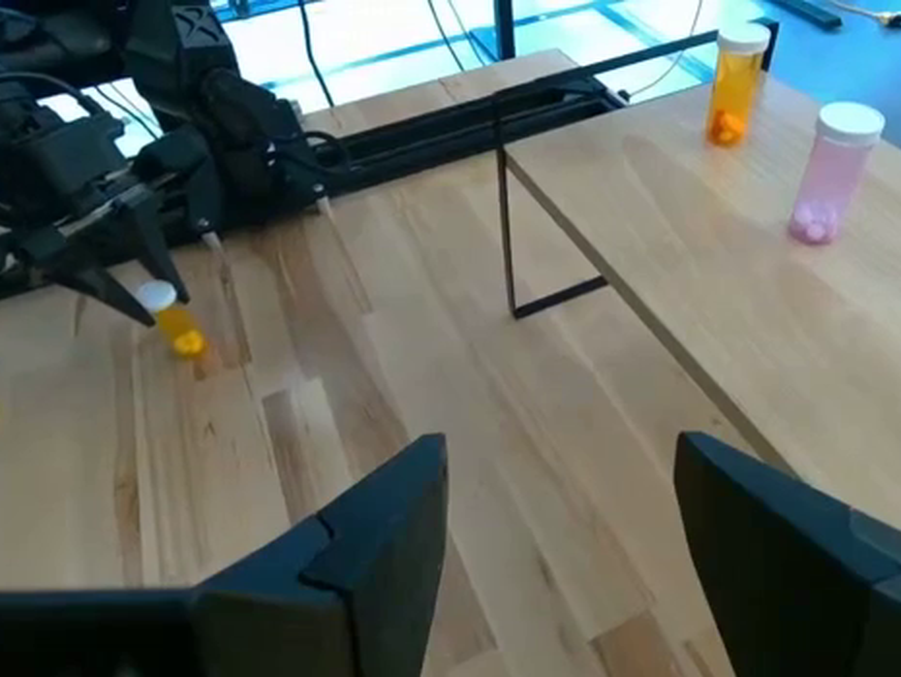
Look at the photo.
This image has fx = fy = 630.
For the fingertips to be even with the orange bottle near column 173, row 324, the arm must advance 346 millimeters.
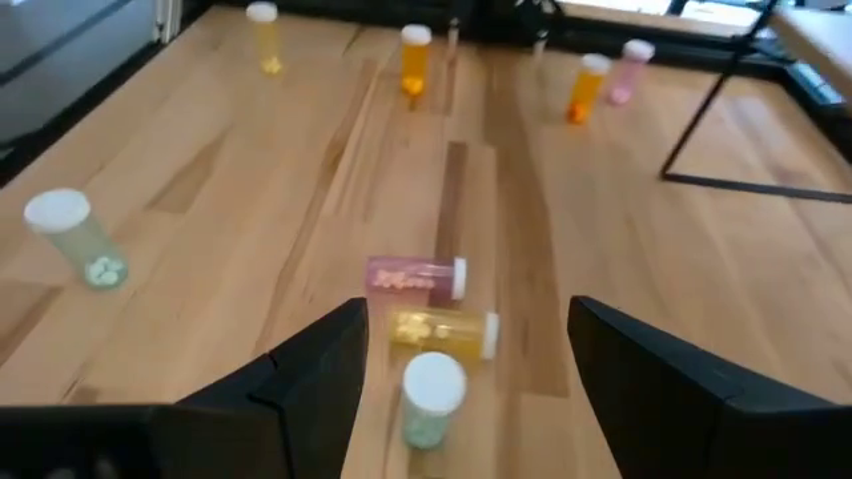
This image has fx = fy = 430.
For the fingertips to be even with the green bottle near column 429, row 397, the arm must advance 46 millimeters.
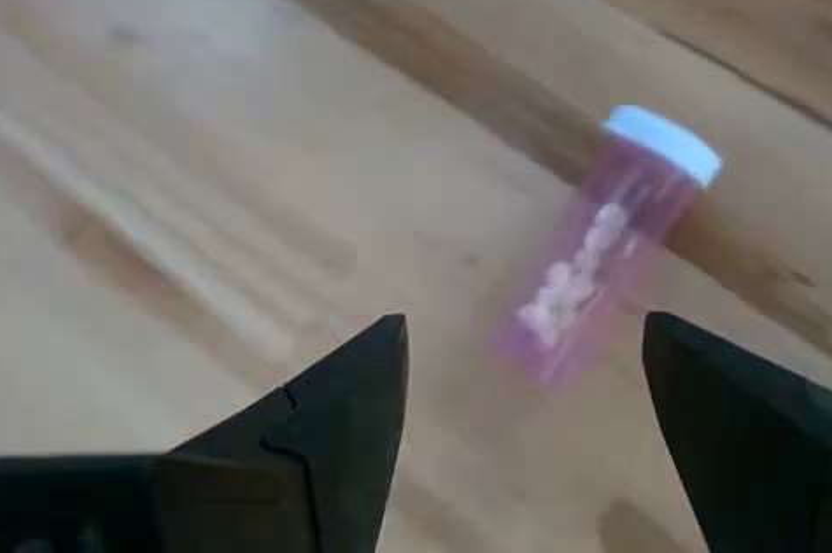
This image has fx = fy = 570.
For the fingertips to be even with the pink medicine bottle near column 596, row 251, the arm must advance 39 millimeters.
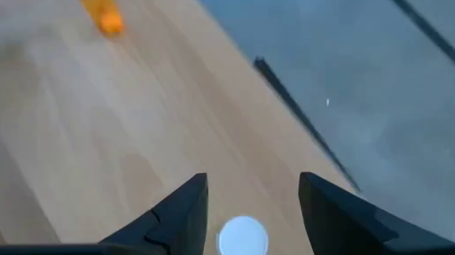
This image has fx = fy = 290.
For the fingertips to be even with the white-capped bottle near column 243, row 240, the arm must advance 25 millimeters.
